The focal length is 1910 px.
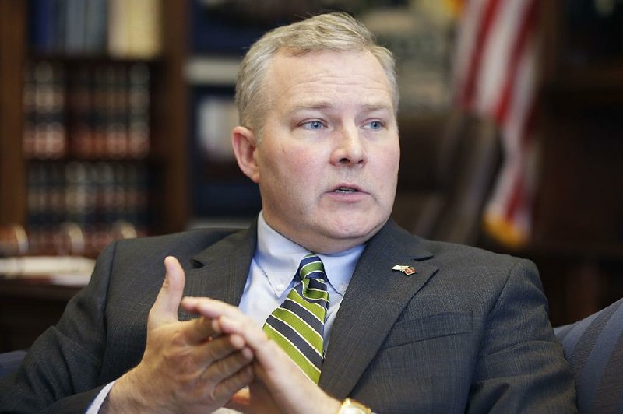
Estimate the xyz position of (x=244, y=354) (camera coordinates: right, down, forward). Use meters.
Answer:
(-0.11, 0.23, 2.97)

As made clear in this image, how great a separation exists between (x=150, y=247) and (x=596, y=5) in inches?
197

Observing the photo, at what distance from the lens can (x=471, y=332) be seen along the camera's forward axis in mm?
3559

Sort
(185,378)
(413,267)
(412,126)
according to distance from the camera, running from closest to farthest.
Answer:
(185,378)
(413,267)
(412,126)

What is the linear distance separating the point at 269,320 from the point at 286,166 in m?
0.42

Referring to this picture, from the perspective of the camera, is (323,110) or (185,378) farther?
(323,110)

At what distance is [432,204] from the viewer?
6.59 meters

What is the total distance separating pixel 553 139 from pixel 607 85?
67cm

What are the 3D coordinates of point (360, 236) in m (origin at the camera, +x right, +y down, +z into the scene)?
(0.10, 0.06, 3.97)

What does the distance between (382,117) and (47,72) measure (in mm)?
5432

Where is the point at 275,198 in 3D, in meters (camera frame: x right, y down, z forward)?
(-0.08, -0.02, 4.11)

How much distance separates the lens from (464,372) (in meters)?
3.47

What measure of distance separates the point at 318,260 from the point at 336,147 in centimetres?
25

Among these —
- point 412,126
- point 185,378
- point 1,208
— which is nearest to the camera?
point 185,378

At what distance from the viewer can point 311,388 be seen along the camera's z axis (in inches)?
122

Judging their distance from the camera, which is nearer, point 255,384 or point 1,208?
point 255,384

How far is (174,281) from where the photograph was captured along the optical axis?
3.25 m

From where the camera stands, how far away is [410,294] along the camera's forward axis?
12.2 ft

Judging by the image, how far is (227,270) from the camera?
4047 mm

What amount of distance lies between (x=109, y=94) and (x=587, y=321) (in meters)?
6.05

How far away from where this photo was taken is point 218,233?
446cm

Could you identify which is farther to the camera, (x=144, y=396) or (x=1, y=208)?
(x=1, y=208)

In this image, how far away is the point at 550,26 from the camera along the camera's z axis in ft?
29.3
